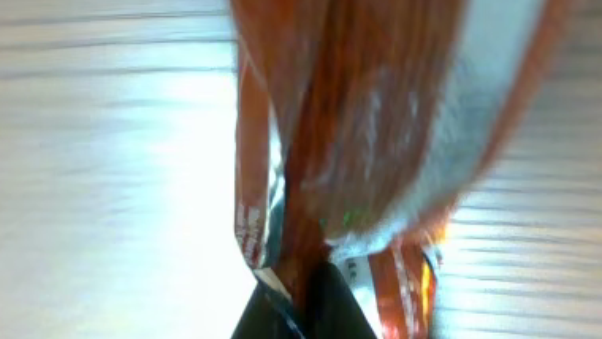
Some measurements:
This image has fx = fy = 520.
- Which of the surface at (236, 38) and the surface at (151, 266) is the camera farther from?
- the surface at (151, 266)
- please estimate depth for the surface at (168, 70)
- around 9 cm
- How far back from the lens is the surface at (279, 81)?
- around 9 cm
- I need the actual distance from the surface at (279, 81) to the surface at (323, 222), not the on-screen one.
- around 3 cm
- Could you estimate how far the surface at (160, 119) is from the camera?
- around 10 cm
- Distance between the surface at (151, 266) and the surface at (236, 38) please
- around 6 cm
